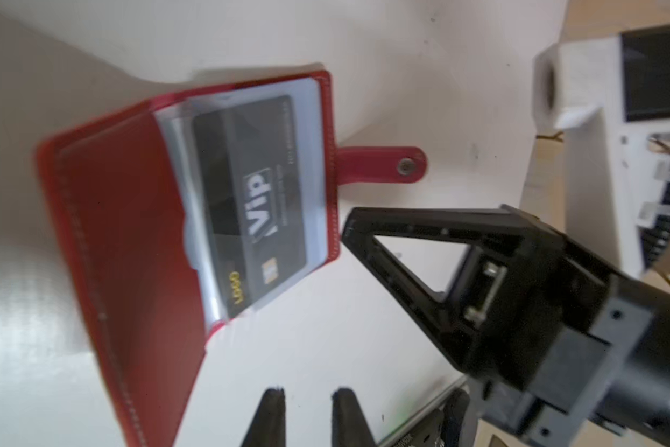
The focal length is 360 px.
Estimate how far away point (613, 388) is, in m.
0.142
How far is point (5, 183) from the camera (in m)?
0.107
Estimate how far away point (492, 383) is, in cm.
14.0
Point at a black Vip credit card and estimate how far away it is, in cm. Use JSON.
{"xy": [245, 134], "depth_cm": 15.6}
